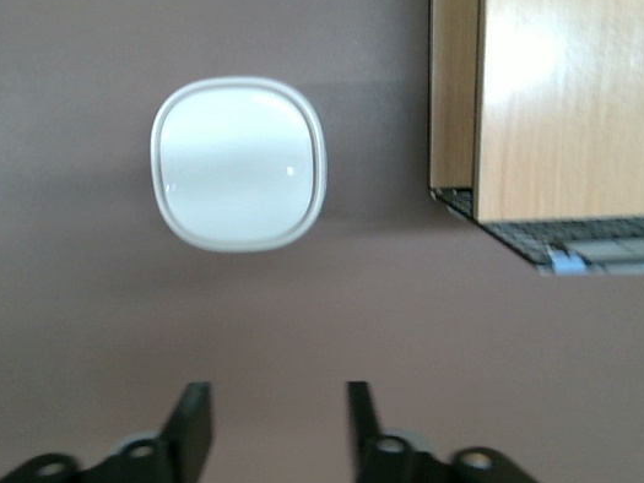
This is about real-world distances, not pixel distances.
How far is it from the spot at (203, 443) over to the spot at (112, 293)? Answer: 426 millimetres.
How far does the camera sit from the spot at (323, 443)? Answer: 569 millimetres.
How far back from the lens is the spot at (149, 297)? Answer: 521 millimetres.
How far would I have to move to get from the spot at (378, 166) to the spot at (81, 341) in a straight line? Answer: 387 millimetres.
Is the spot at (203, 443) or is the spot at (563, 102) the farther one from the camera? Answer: The spot at (563, 102).
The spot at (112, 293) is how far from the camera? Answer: 519 millimetres.
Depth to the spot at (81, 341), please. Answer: 533 millimetres.
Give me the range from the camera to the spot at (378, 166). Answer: 488 millimetres.
